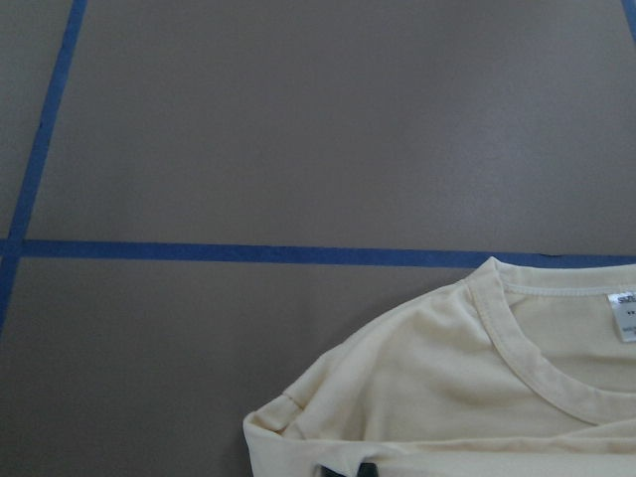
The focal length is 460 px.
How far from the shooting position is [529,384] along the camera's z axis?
0.235m

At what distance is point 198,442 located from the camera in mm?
225

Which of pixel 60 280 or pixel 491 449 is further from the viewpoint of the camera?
pixel 60 280

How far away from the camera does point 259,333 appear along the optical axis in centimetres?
24.5

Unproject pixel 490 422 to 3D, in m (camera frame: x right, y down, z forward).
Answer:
(0.085, 0.090, 0.228)

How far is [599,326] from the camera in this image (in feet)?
0.812

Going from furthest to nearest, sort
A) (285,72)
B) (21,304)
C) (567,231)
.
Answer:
(285,72), (567,231), (21,304)

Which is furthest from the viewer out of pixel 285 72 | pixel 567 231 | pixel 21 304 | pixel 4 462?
pixel 285 72

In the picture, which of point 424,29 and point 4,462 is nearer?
point 4,462

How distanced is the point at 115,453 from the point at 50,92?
8.83 inches

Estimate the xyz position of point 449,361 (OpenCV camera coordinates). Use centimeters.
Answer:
(6.8, 6.2, 23.8)

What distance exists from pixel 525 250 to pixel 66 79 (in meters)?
0.307

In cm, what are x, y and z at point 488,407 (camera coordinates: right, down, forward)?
(8.5, 8.3, 23.1)

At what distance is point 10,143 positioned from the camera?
0.283m

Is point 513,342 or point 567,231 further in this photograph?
point 567,231

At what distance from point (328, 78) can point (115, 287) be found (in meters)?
0.186

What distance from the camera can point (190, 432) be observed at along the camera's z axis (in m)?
0.226

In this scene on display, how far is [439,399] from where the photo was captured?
9.14 inches

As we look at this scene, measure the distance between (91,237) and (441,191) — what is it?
0.672 ft

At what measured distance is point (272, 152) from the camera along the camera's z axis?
0.285 m

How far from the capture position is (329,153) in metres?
0.285

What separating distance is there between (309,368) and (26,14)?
1.018 feet

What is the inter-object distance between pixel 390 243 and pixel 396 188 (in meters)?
0.036
